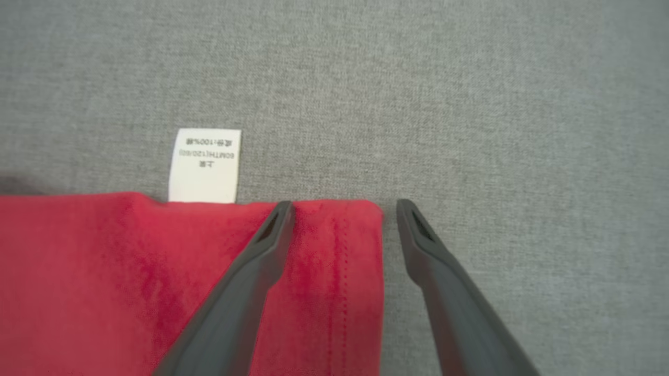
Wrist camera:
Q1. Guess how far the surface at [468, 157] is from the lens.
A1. 11.3 cm

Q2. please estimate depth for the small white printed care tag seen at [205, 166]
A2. 10.6 cm

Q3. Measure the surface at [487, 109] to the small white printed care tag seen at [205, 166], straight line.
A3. 12.7 cm

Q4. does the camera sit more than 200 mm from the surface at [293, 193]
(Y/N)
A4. N

